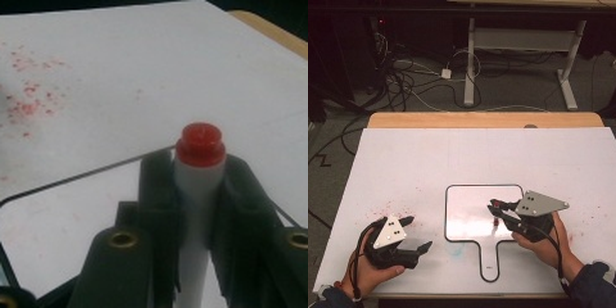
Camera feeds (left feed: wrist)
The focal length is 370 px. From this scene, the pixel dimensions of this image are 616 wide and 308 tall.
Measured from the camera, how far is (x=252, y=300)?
0.08 m

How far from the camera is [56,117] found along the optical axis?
0.28 m

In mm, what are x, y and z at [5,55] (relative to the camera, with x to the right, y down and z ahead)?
(-137, -92, 348)

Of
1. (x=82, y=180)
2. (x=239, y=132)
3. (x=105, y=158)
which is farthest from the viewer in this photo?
(x=239, y=132)

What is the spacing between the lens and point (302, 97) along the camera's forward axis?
0.36 metres

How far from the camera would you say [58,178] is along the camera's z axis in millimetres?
233

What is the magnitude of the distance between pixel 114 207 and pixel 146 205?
0.458 feet

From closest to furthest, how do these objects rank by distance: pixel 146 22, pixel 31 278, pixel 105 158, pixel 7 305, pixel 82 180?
pixel 7 305, pixel 31 278, pixel 82 180, pixel 105 158, pixel 146 22

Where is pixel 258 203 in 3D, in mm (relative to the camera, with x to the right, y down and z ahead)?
(22, 11, 77)

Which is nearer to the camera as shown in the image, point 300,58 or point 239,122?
point 239,122

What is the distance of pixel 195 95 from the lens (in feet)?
1.10

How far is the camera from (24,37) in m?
0.38

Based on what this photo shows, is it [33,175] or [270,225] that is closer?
[270,225]

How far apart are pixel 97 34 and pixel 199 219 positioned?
1.183 feet

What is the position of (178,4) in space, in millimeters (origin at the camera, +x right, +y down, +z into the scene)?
(35, -209, 524)

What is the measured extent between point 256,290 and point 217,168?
1.10 inches

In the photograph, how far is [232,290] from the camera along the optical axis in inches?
3.06

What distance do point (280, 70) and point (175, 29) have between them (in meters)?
0.13

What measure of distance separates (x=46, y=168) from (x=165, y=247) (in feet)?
0.58

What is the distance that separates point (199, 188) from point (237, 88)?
289mm

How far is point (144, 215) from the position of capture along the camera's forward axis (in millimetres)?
77

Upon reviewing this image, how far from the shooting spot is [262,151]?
28.5cm

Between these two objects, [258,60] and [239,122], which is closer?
[239,122]
